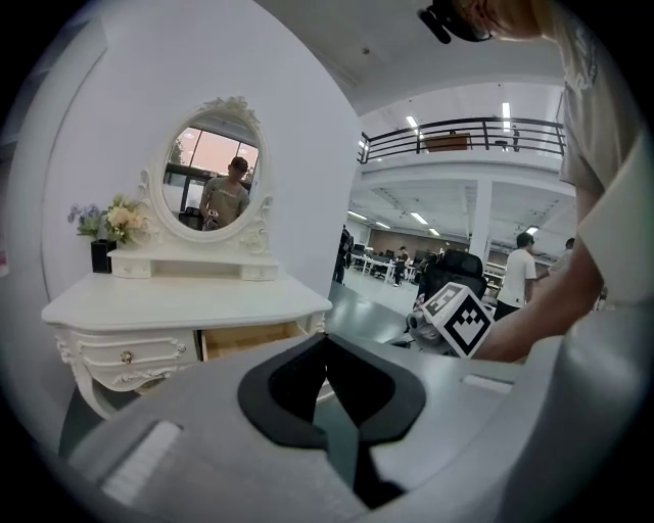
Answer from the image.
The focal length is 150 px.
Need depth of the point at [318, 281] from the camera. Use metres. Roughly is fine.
Approx. 1.19 meters.

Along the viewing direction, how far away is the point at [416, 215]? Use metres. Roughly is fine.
Approx. 4.51 meters.

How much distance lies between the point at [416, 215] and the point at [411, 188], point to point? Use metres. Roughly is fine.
Approx. 1.63 meters.

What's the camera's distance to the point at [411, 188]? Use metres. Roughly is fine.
Approx. 3.18 meters.

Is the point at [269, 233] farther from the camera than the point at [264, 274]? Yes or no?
Yes.

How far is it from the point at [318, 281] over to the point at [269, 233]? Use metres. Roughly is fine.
Approx. 0.55 meters.

